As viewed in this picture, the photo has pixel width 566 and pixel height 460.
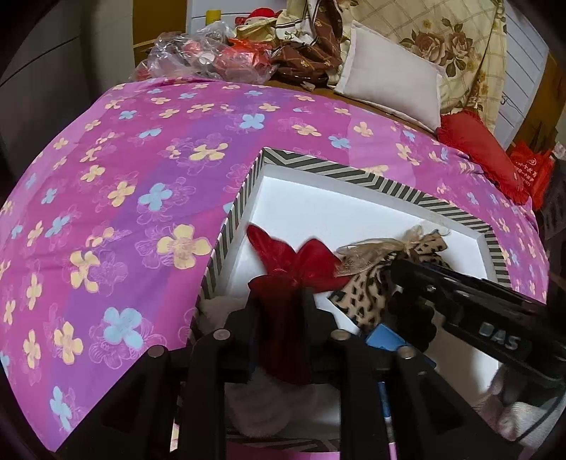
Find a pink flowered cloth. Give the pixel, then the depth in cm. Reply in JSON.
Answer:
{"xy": [124, 198], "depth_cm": 19.0}

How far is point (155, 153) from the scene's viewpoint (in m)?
0.237

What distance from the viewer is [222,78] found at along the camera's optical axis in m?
0.482

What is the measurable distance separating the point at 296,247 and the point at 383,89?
26.40 inches

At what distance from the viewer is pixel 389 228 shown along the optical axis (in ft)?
0.690

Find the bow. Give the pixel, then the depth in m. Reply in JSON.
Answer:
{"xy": [374, 282], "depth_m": 0.157}

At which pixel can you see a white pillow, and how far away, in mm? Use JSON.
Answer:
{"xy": [392, 81], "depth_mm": 513}

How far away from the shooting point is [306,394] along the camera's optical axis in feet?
0.318

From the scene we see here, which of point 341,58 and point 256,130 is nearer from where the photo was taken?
point 256,130

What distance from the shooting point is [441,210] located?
211 millimetres

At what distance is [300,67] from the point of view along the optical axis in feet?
1.652

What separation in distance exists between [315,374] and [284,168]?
189 millimetres

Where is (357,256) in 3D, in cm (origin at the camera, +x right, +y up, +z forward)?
(5.6, -1.4, 15.8)

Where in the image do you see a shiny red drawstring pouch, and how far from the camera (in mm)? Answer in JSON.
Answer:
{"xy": [296, 262], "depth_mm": 151}

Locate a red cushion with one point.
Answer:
(481, 155)

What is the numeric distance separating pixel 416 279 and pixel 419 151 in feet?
1.103

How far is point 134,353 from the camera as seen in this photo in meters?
0.115

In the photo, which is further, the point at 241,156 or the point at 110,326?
the point at 241,156

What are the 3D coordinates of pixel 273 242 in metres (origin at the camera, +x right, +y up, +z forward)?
(-0.007, -0.003, 0.157)

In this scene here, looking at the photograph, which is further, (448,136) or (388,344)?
(448,136)

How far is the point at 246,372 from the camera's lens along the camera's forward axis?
0.206 feet

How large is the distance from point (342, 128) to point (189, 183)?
275mm
